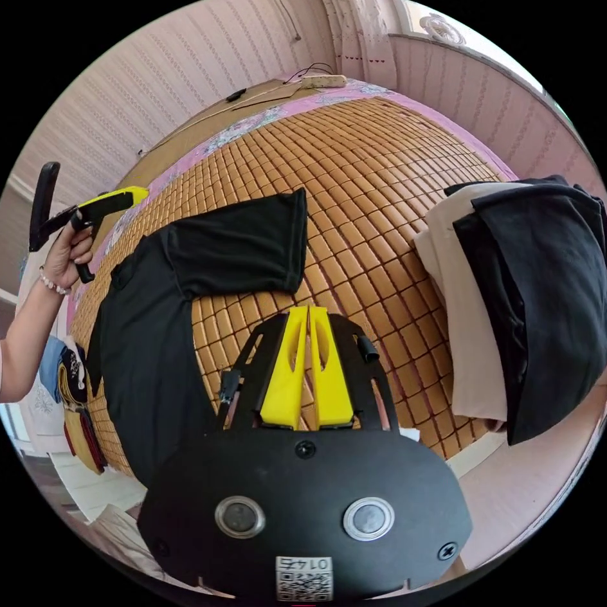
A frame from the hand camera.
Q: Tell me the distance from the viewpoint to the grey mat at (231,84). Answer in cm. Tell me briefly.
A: I can't answer that: there isn't a grey mat in the photo.
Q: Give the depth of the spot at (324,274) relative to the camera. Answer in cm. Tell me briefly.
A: It's about 21 cm away.
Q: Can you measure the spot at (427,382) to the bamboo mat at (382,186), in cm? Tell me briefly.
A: I'd say 27 cm.
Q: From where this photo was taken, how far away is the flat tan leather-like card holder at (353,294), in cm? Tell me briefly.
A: I don't see any flat tan leather-like card holder in this image.
